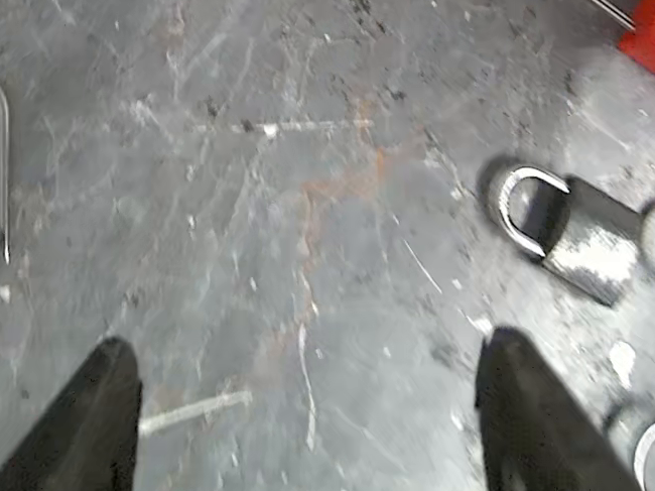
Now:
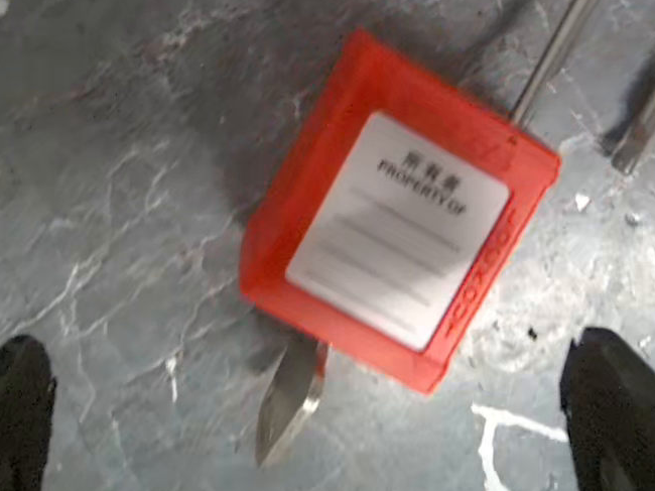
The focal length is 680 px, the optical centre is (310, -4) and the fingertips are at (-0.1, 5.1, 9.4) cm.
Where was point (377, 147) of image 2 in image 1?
out of view
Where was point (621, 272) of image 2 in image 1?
[57, 314]
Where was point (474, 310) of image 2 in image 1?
out of view
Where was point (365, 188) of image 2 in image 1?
out of view
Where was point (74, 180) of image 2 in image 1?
out of view
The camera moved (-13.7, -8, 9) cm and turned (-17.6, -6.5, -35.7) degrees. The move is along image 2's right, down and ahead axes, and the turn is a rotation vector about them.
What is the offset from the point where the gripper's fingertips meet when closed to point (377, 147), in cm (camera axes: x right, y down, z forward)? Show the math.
Match in image 1: out of view, so can't triangulate
Estimated depth ≈ 11.1 cm
Right of the camera ≈ 1.1 cm
Down from the camera ≈ 2.3 cm
From the fingertips = (right, down, depth) - fingertips = (1.1, 2.3, 11.1) - (-0.1, 5.1, 9.4) = (1.2, -2.8, 1.7) cm
Between the fingers? no
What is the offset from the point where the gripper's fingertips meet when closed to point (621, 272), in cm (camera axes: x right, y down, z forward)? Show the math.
Match in image 1: (57, 314)
Lens distortion: small
Without the rotation = (57, 314) rotated by (17.6, 6.5, 35.7) degrees = (85, -71)
Parallax in x = 85 - 621 = -536 px
Pixels from centre = 85 - 310 = -225 px
Depth = (focal length * move right - pixels from centre * move ahead) / parallax = (680 * (-13.7) - (-225) * 9) / (-536) = (-9316 - (-2025)) / (-536) = -7291 / (-536) = 13.6 cm
Right of the camera ≈ 6.2 cm
Down from the camera ≈ 5.2 cm
From the fingertips = (right, down, depth) - fingertips = (6.2, 5.2, 13.6) - (-0.1, 5.1, 9.4) = (6.3, 0.1, 4.2) cm
Between the fingers? no
